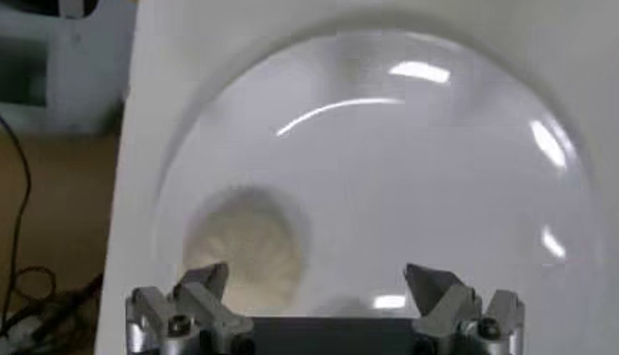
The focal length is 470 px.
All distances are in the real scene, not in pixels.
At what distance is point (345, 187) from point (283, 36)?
4.83 inches

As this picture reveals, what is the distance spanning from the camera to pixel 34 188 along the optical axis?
3.277 feet

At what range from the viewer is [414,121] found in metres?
0.346

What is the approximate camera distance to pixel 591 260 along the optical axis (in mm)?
350

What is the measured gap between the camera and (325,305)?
0.353 metres

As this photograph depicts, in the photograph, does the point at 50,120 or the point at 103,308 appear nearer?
the point at 103,308

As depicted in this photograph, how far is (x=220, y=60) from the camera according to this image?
0.346 m

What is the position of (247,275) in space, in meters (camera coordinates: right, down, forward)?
(-0.046, 0.073, 0.347)

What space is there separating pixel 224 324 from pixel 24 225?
1.039 metres

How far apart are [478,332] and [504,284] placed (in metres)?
0.219

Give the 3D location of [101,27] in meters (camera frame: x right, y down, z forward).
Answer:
(-0.377, -0.272, 0.826)

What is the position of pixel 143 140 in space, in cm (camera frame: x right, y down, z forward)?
(-12.5, -2.8, 34.6)

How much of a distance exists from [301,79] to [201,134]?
0.267ft

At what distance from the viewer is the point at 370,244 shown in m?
0.352

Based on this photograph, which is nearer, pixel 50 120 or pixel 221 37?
pixel 221 37

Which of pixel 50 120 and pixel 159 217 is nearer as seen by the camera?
pixel 159 217

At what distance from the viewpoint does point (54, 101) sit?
839 mm

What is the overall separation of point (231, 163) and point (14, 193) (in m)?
0.922

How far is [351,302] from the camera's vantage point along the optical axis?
35.4 centimetres

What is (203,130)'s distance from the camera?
32.7 centimetres

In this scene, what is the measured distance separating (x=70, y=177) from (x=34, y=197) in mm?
90
